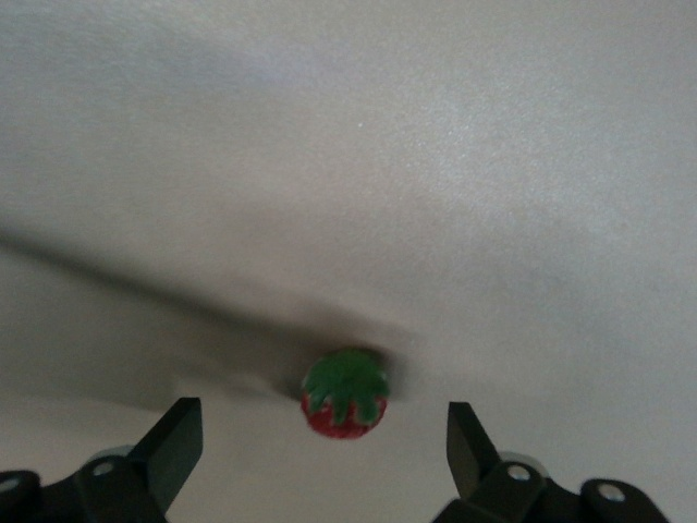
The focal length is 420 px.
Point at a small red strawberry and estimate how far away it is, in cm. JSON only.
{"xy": [344, 386], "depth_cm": 14.3}
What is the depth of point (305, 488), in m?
0.181
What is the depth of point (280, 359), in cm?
16.0
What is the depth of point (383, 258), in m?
0.152
